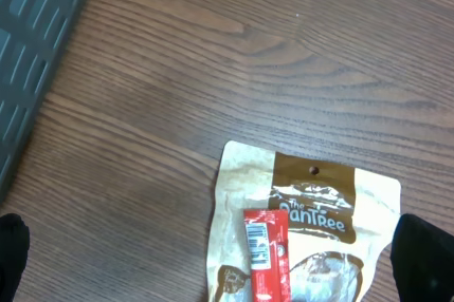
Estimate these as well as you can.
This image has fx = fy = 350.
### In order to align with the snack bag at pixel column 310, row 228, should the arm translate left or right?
right

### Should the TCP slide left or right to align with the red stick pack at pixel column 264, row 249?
right

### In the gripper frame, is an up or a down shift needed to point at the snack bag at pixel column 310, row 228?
down

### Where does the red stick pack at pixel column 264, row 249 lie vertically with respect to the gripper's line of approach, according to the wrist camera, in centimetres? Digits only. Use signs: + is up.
-13.2

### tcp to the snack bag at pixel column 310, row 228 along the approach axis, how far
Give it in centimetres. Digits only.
12.8

